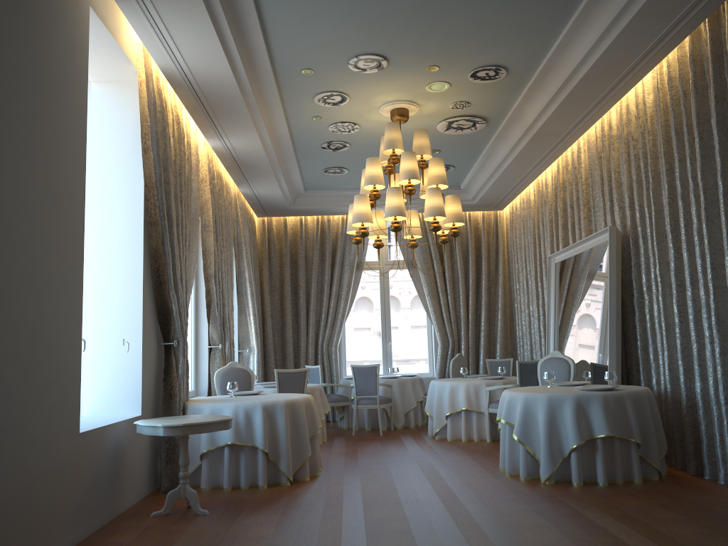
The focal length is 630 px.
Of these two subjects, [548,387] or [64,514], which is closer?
[64,514]

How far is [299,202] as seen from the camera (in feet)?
39.1

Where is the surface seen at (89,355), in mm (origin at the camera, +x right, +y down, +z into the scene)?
(-2593, 777, 5965)

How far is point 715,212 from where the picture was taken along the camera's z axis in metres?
5.71

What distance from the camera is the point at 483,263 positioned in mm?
12609

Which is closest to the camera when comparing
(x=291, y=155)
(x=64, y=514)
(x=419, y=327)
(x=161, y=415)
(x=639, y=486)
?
(x=64, y=514)

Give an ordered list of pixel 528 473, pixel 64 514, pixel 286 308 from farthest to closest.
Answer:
pixel 286 308 > pixel 528 473 > pixel 64 514

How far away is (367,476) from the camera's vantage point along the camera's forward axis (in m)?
6.55

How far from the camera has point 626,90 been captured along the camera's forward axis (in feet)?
22.9

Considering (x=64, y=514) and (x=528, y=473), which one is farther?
(x=528, y=473)

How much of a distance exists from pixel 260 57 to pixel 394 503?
445 centimetres

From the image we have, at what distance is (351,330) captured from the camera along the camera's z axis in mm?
19261

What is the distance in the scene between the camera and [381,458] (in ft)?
25.0

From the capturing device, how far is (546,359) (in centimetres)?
784

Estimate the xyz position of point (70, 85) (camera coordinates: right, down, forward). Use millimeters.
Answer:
(-2126, -1355, 4560)

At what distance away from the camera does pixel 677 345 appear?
246 inches

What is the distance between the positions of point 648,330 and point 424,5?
13.8ft

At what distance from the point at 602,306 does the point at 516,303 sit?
479 cm

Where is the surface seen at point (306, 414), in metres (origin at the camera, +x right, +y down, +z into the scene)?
(-0.61, 1.50, 6.69)

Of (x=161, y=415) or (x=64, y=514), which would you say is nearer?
(x=64, y=514)

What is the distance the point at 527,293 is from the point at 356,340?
848cm

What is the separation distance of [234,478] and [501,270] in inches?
308

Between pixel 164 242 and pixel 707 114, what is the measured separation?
17.4ft
